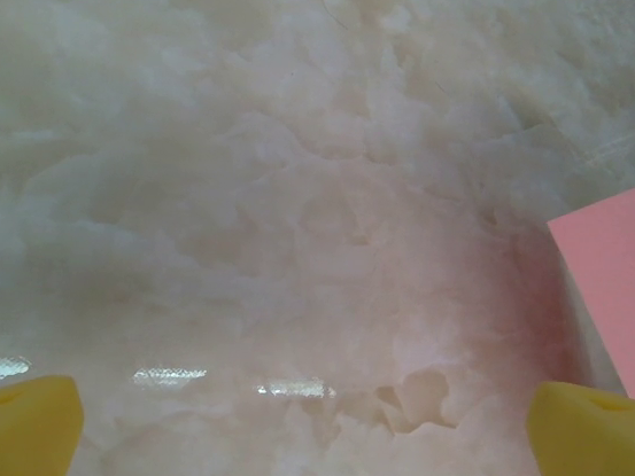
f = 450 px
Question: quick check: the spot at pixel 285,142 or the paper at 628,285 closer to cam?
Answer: I'd say the paper at 628,285.

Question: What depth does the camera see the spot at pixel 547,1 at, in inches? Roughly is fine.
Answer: Around 13 inches.

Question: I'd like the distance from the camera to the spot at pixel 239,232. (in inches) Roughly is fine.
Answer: The camera is 7 inches from the spot at pixel 239,232.

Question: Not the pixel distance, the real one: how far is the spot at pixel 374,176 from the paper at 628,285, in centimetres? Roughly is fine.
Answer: Best guess: 11 centimetres.

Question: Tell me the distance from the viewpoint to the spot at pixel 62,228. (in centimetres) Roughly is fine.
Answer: Depth: 16 centimetres.

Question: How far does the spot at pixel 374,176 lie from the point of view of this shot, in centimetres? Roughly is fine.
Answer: 23 centimetres or so.

